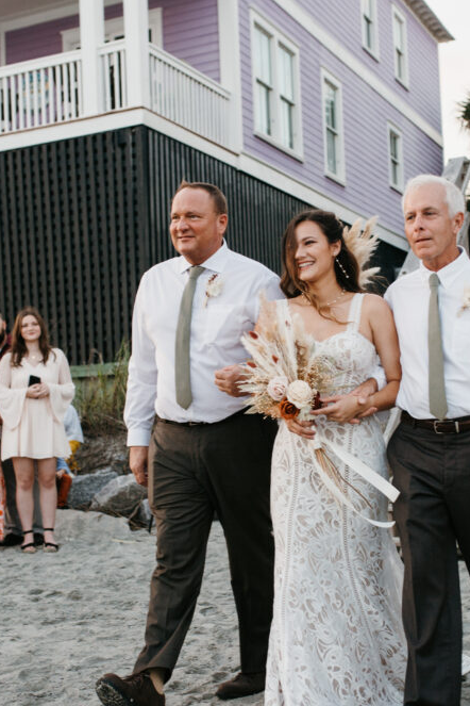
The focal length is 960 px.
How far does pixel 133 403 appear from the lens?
425cm

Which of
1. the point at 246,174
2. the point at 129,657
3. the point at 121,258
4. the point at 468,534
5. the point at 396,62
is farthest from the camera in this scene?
the point at 396,62

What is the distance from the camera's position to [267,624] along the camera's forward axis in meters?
4.09

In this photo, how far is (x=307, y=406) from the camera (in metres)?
3.42

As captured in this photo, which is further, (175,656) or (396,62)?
(396,62)

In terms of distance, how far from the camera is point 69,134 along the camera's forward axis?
42.8 ft

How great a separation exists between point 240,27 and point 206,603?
1147 centimetres

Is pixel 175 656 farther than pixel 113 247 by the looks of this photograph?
No

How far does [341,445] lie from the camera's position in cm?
368

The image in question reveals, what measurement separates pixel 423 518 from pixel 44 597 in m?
3.80

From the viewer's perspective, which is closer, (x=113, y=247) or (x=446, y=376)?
(x=446, y=376)

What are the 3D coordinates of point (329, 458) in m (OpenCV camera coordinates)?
(0.36, 0.40, 3.66)

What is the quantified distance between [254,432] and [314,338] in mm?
502

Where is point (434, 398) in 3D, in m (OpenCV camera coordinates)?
(0.73, 0.17, 3.49)

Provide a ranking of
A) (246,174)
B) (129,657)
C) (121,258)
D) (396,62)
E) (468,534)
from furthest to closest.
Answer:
(396,62), (246,174), (121,258), (129,657), (468,534)

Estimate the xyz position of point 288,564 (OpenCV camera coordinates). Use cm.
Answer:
(20, 79, 355)

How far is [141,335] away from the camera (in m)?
4.21

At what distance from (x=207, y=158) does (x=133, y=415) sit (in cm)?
1037

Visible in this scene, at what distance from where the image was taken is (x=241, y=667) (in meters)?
4.16

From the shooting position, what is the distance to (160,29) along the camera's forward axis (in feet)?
51.1

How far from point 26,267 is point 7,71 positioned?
2676 mm

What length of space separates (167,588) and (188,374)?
0.86 m

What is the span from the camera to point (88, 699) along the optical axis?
425 cm
